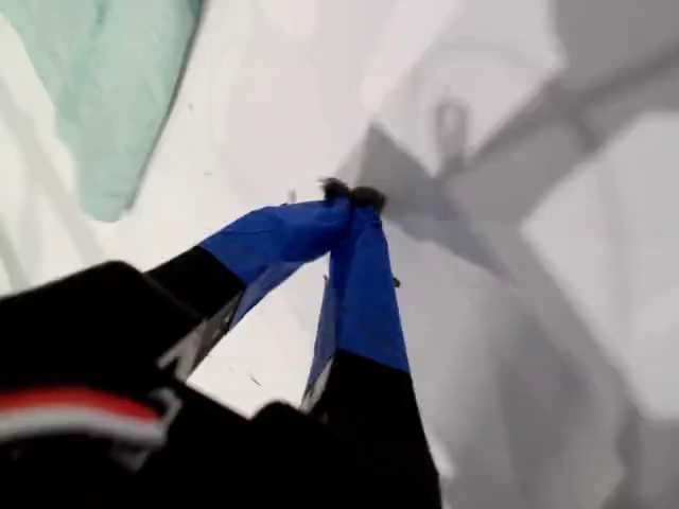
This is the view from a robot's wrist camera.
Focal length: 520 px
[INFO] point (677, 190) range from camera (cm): 11.4
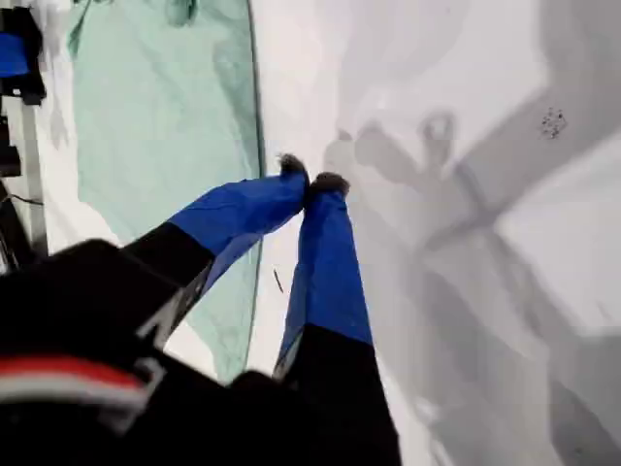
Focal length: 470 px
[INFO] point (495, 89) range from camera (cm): 13.7
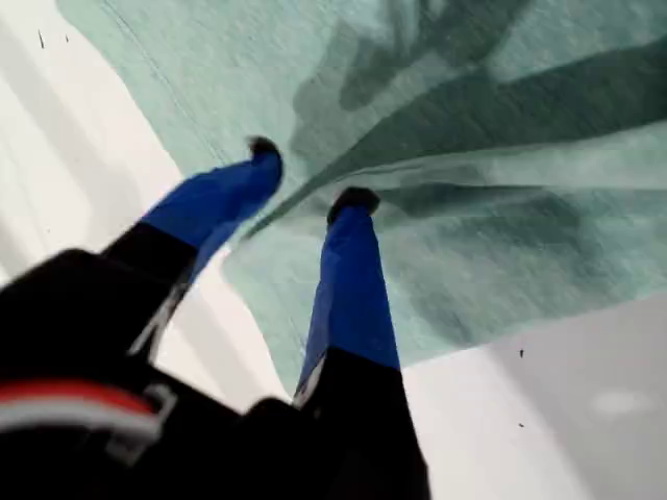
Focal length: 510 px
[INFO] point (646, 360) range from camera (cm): 15.5
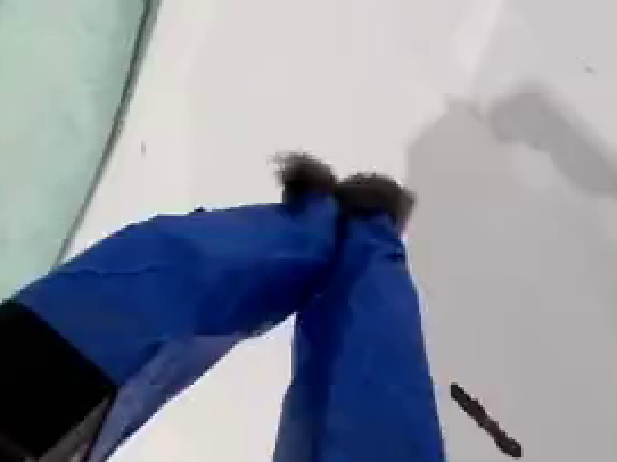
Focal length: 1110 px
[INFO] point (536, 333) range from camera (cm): 17.4
